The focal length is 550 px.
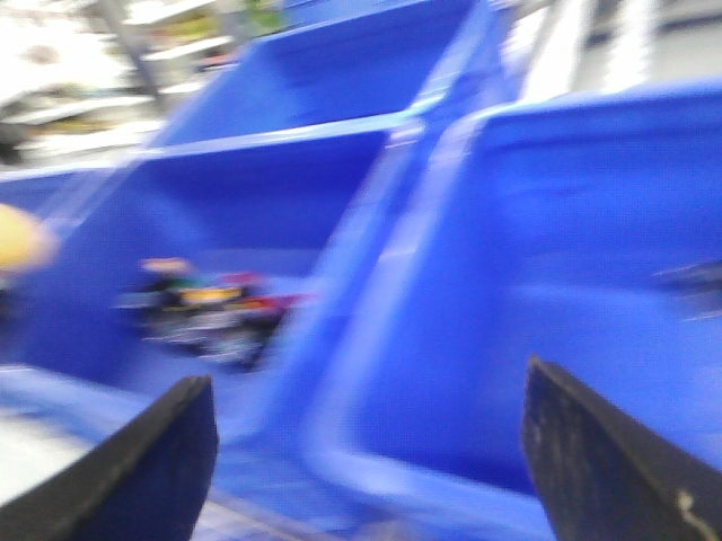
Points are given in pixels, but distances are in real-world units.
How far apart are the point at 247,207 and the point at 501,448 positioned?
1.387ft

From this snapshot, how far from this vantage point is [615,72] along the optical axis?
2.600ft

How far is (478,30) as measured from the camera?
0.587 meters

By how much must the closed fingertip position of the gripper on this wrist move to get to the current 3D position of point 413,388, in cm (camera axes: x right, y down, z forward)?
(3.0, 4.5, 20.9)

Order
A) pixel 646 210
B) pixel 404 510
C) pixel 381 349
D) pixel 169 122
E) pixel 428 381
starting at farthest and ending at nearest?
pixel 169 122 > pixel 646 210 > pixel 428 381 > pixel 381 349 > pixel 404 510

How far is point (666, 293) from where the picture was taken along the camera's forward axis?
17.64 inches

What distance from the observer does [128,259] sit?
69.4 centimetres

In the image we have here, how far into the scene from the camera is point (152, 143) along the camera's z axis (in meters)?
0.736

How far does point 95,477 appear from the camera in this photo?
0.252ft

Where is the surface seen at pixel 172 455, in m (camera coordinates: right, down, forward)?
(-0.031, 0.033, 0.093)

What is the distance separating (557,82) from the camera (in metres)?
0.740

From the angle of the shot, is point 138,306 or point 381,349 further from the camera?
point 138,306

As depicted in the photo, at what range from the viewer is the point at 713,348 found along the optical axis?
15.81 inches

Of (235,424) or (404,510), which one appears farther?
(235,424)

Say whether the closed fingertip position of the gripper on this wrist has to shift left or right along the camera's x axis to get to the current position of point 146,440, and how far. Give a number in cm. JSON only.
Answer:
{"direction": "left", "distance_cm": 3.6}

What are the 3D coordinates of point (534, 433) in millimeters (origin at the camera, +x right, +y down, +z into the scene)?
(35, 34, 110)

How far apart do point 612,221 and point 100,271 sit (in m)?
0.558

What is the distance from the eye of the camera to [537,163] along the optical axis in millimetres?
459

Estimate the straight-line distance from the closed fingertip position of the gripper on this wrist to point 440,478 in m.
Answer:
0.137

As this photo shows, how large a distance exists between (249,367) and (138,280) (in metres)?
0.251

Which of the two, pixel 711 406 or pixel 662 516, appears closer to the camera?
pixel 662 516

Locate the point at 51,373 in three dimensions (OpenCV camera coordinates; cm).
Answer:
(-33.8, 12.8, 61.8)

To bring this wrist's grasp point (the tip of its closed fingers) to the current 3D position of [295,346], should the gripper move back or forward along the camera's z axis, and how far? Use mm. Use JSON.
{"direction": "forward", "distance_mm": 218}

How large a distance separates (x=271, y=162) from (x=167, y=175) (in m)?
0.178

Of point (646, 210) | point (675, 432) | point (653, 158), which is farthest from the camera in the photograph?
point (646, 210)

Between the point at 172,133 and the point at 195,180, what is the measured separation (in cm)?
10.6

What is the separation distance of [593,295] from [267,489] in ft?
1.000
